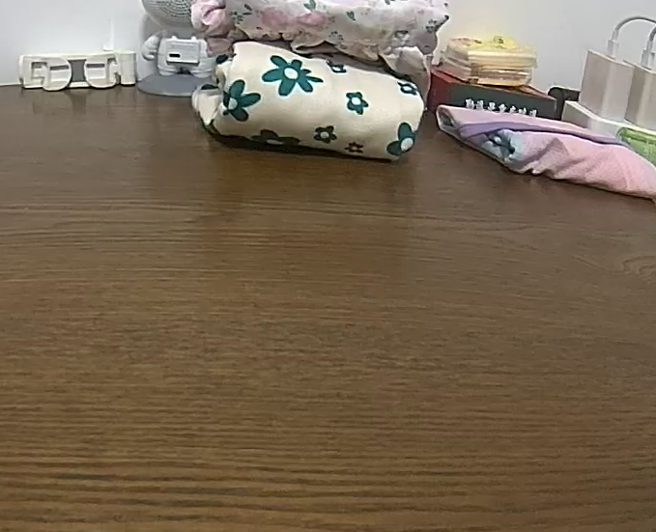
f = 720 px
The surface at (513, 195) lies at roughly 45.5 cm from the camera.
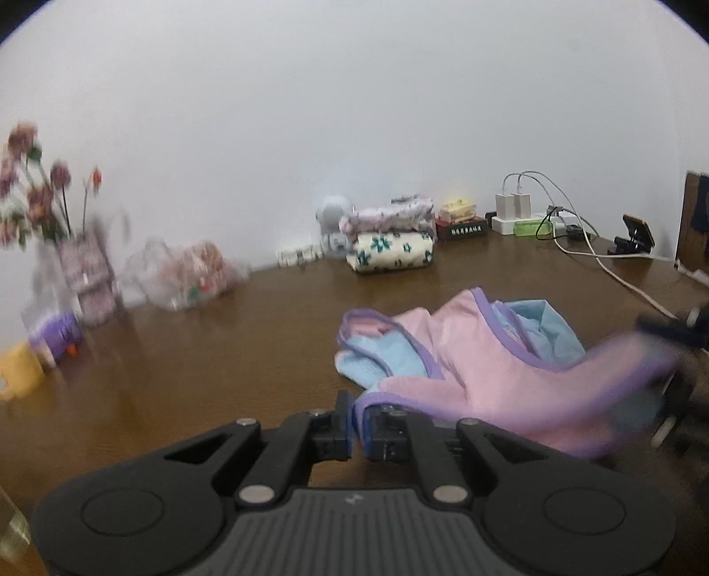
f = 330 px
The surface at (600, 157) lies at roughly 67.4 cm from the camera.
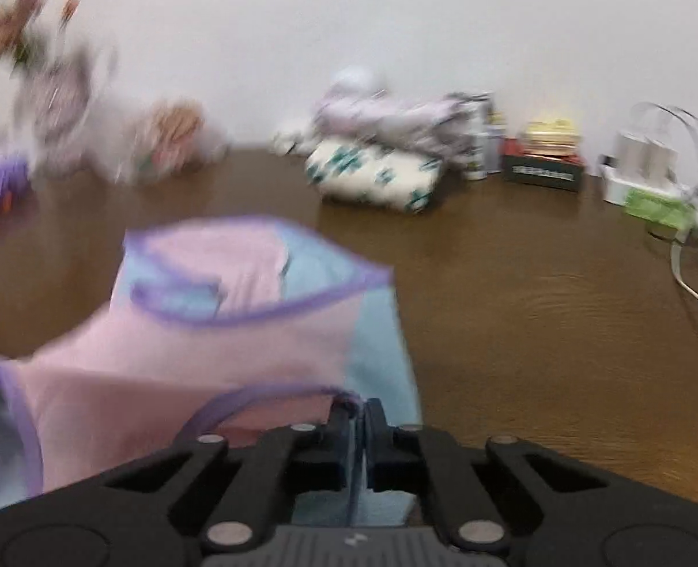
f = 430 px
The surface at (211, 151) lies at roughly 63.8 cm from the camera.
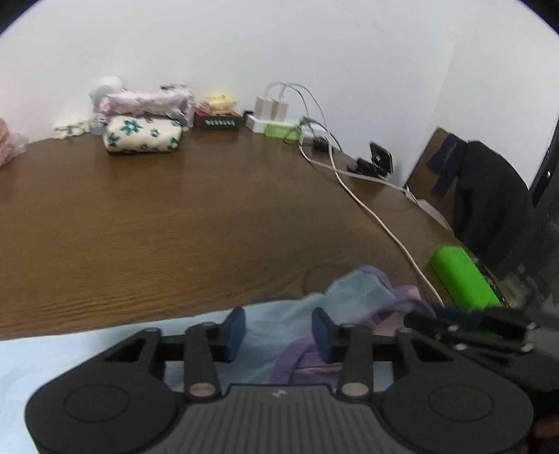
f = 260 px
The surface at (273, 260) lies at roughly 25.3 cm from the camera.
